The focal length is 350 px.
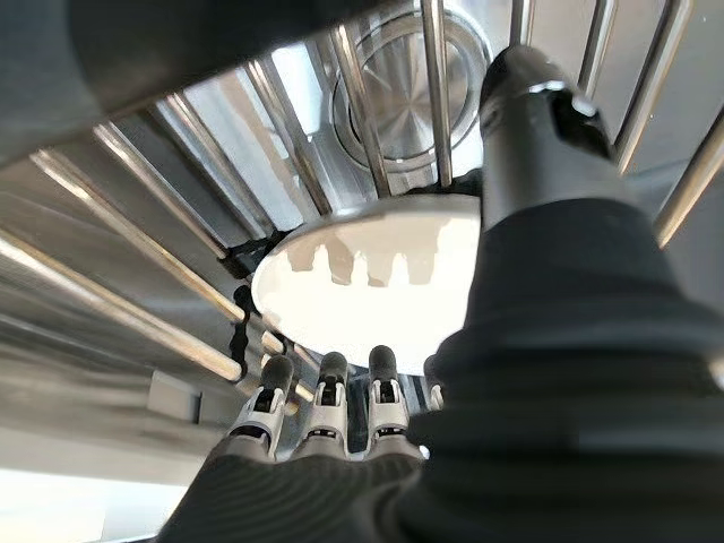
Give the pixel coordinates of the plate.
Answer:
(373, 277)

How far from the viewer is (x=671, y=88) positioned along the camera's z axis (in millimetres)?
320
